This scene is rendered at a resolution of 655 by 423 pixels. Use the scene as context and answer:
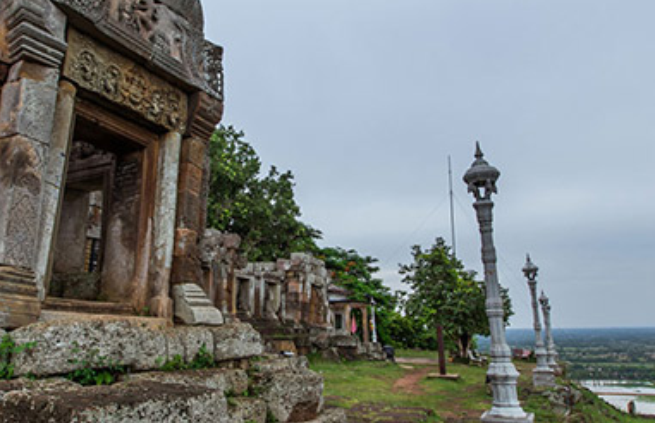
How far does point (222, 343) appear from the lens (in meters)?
4.29

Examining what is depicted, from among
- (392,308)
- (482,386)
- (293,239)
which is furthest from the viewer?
(392,308)

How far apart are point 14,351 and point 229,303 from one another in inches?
550

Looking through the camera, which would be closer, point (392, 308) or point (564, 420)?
point (564, 420)

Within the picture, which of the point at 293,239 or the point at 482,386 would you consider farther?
the point at 293,239

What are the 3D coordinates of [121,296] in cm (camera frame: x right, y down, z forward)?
(-194, 79, 465)

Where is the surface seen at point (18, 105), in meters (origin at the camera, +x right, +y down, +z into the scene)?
(-2.18, -0.74, 3.38)

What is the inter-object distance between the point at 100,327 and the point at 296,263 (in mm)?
18048

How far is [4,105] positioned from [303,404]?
3.26 m

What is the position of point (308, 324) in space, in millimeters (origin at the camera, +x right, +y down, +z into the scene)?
(-856, 4608, 21235)

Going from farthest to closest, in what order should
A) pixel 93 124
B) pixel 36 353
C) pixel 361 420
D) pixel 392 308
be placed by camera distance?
pixel 392 308, pixel 361 420, pixel 93 124, pixel 36 353

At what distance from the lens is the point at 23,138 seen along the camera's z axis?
132 inches

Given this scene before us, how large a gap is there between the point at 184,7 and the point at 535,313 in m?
17.4

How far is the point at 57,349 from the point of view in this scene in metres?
2.92

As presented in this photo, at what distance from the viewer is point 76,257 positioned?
5944mm

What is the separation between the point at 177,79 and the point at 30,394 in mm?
3301

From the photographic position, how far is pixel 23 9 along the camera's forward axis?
339 cm

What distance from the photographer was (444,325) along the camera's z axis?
23.8 m

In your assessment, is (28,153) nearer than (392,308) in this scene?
Yes

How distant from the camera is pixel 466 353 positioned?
25197mm

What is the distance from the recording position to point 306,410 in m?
4.30

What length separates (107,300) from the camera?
471 cm

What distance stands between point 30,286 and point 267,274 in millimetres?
16790
